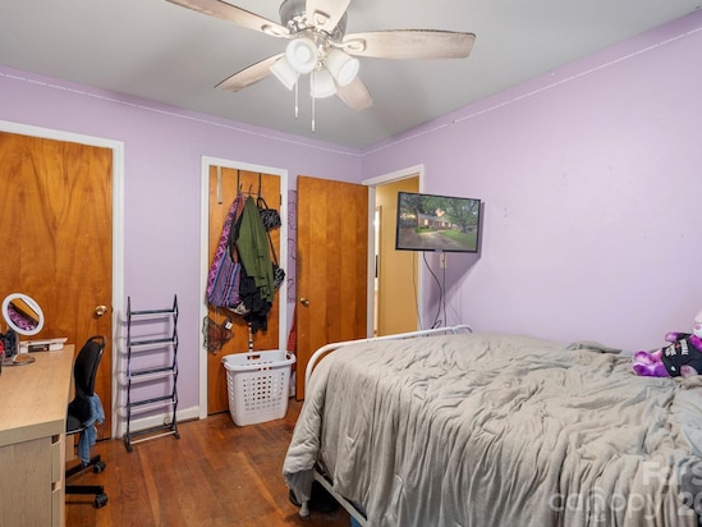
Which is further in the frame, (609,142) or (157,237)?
(157,237)

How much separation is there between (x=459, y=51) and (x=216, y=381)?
9.57 feet

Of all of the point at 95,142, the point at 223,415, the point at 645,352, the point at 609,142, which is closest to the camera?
the point at 645,352

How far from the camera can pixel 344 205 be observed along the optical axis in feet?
11.7

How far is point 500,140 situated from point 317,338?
2.26 metres

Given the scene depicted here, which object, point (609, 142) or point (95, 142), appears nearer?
point (609, 142)

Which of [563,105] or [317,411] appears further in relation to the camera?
[563,105]

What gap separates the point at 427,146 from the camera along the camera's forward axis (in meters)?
3.08

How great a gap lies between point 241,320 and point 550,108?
279 cm

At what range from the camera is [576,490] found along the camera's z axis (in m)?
0.87

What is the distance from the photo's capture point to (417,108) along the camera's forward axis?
2.79 m

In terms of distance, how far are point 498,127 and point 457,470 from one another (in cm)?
224

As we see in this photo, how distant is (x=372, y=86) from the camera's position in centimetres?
247

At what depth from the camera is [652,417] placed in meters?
1.07

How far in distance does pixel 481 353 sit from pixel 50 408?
1853 mm

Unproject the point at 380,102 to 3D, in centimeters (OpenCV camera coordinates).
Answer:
(23, -121, 272)

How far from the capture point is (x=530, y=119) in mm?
2328

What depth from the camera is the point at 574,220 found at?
2.09 meters

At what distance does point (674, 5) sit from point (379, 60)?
142cm

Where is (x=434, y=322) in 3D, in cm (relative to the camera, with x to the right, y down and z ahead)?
(71, 50, 306)

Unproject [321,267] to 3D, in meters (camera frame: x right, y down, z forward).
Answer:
(-0.27, 0.04, 3.43)

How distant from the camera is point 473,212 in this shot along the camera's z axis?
2507 millimetres

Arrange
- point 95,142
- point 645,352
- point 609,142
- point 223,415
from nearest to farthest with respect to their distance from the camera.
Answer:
point 645,352 < point 609,142 < point 95,142 < point 223,415
